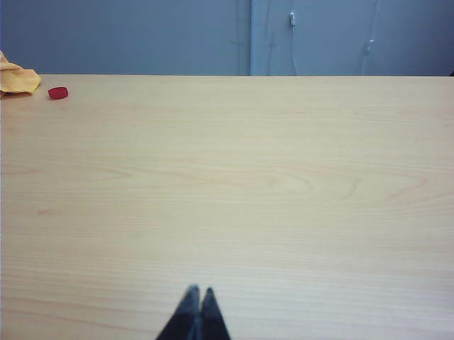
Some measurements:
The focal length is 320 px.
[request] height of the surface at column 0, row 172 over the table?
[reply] about 0.0 cm
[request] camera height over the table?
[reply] about 21.3 cm
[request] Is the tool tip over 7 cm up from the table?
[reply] yep
